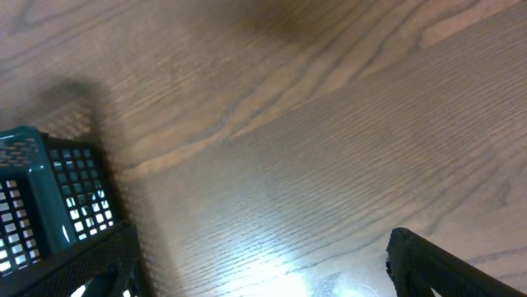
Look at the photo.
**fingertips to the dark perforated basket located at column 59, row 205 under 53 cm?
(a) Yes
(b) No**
(a) Yes

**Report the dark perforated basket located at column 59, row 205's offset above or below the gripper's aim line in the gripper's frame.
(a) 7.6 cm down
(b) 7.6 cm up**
(a) 7.6 cm down

